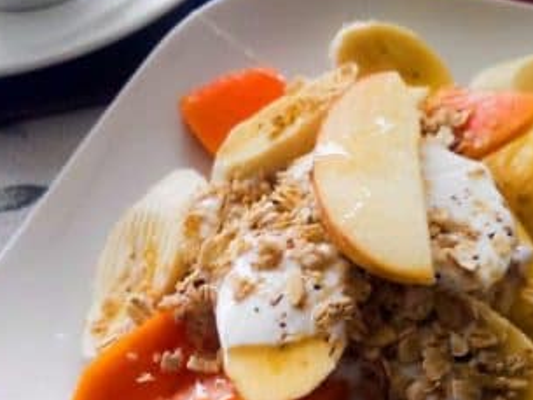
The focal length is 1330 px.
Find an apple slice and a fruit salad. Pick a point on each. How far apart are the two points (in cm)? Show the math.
Apple slice: at (374, 180), depth: about 36.4 cm
Fruit salad: at (380, 299), depth: about 36.3 cm
Offset in the image plane: about 3.2 cm
Depth offset = 36.4 - 36.3 = 0.1 cm
Straight-line distance = sqrt(offset in the image plane^2 + depth offset^2) = sqrt(3.2^2 + 0.1^2) = 3.2 cm
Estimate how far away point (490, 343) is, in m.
0.357
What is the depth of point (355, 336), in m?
0.357
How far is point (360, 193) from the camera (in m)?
0.360
